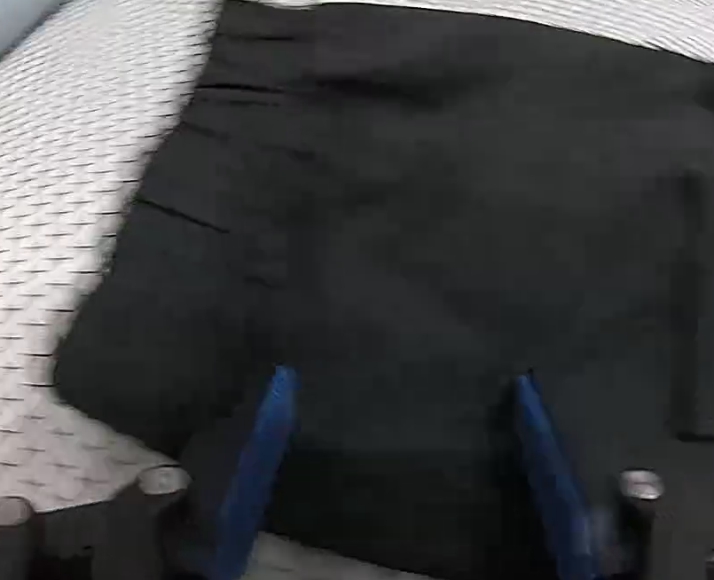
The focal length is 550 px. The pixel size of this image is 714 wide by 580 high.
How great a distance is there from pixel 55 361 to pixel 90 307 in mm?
18

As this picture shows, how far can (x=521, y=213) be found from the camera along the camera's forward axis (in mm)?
133

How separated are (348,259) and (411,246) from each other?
16 mm

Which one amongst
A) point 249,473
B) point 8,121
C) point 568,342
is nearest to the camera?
point 249,473

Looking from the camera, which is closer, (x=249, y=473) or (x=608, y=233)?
(x=249, y=473)

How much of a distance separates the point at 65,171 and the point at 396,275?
12.9cm

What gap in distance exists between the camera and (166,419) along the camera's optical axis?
120 millimetres

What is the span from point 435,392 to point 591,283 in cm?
4.7

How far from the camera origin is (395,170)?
0.144 metres

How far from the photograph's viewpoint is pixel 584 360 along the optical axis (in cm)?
11.6

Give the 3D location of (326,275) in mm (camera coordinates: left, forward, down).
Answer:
(7, 131, -3)

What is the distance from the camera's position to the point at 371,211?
139mm

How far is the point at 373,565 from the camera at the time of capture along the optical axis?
0.104 metres

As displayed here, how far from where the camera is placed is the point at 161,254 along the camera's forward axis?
0.144 metres

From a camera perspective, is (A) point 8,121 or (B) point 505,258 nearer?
(B) point 505,258

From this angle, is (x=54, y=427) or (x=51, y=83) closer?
(x=54, y=427)

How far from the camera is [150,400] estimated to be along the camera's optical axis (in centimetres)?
12.3

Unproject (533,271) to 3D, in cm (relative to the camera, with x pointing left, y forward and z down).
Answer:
(-4.2, 12.6, -0.4)

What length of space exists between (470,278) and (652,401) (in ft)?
0.169

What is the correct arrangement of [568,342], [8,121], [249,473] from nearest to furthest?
[249,473]
[568,342]
[8,121]

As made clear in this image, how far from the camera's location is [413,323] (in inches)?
4.82

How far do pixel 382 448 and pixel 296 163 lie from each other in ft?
0.284

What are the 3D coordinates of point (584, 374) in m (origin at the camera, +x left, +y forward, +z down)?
(-0.050, 0.114, 0.019)
